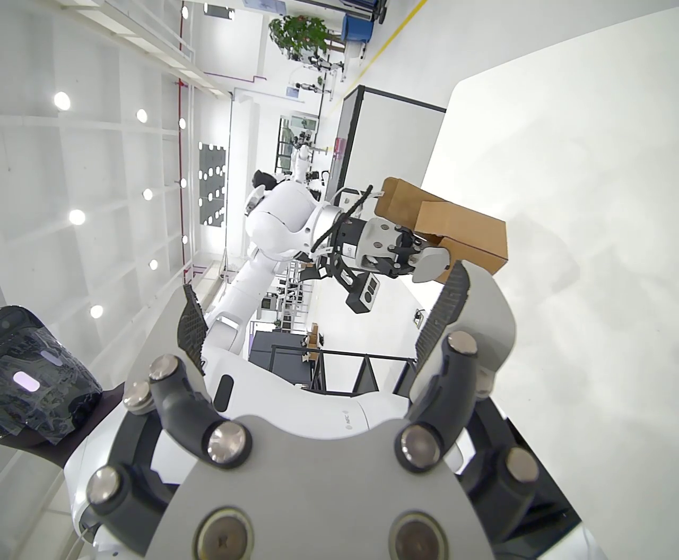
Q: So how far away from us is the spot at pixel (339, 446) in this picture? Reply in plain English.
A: About 58 mm.
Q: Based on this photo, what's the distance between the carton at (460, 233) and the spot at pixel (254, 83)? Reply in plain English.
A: Approximately 6928 mm.
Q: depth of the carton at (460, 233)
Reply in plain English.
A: 315 mm.
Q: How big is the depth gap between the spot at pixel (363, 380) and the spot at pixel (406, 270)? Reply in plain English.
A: Looks like 1465 mm.
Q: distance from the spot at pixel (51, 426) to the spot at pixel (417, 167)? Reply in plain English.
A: Close to 1221 mm.
